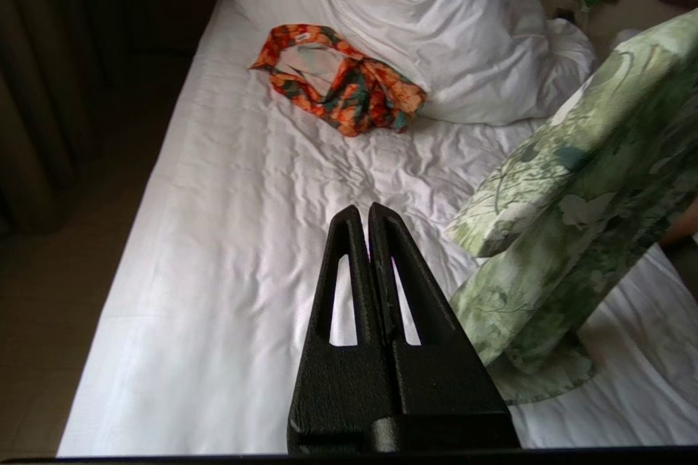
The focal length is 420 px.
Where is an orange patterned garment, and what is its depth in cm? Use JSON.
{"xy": [346, 84], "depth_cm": 100.1}
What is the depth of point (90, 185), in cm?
151.1
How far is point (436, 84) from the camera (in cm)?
106.0
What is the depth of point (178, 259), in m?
0.713
